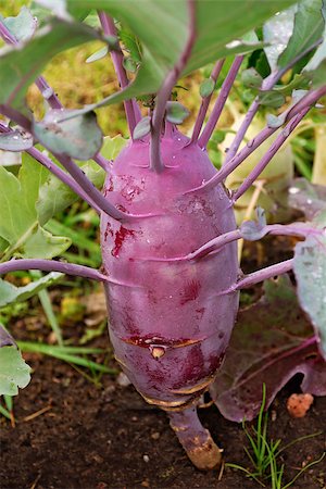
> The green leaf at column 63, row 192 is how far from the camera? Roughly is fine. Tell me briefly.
Approximately 85 centimeters.
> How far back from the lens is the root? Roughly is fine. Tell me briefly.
Approximately 91 centimeters.
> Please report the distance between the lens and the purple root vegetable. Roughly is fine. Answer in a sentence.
The purple root vegetable sits about 80 centimeters away.
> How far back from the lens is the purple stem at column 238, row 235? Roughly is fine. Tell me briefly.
About 76 centimeters.
